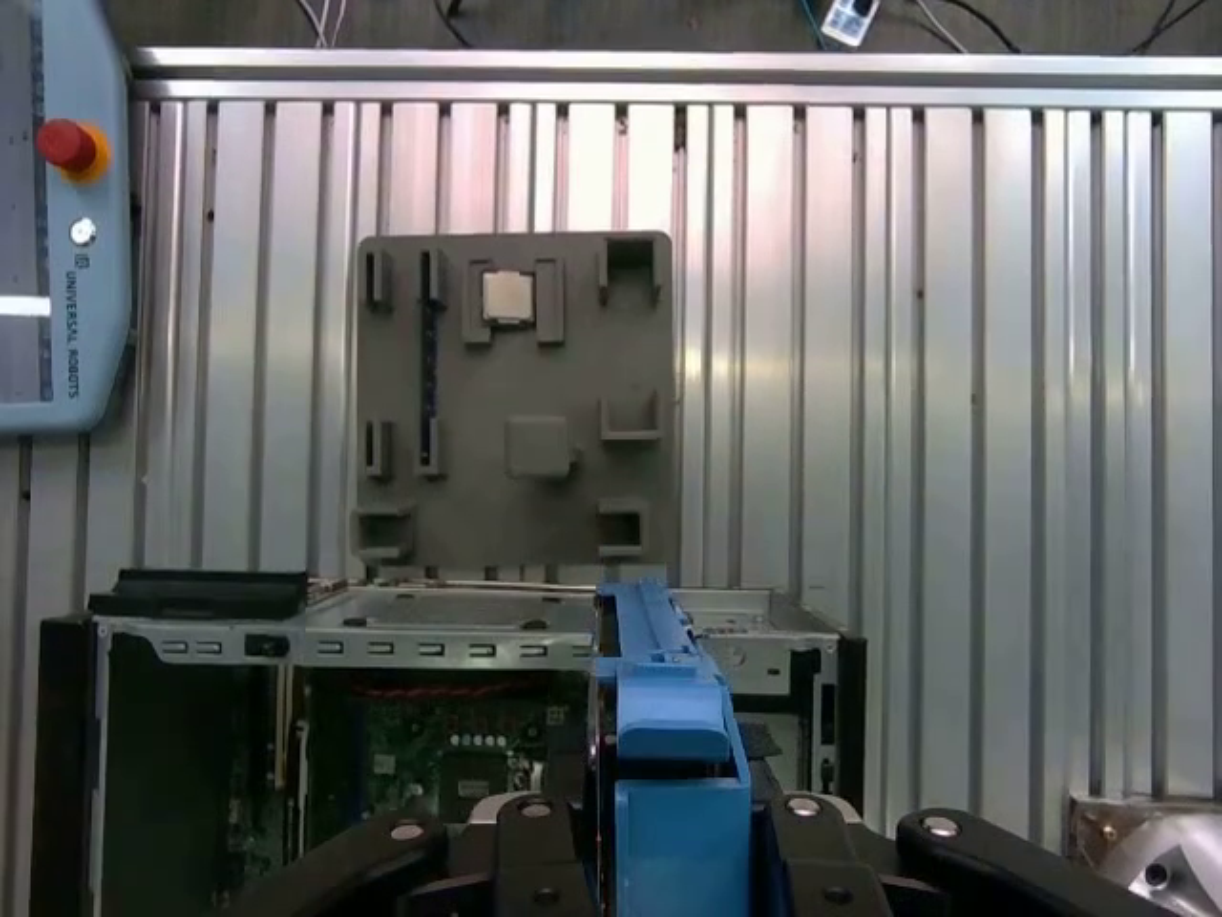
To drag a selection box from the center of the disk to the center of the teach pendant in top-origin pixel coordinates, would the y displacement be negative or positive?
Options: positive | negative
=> negative
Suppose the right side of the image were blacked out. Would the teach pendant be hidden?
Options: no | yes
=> no
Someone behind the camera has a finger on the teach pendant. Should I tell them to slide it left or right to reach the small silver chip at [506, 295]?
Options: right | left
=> right
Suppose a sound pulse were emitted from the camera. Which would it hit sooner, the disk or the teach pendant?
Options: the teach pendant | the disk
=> the disk
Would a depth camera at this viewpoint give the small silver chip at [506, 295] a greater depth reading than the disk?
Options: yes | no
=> yes
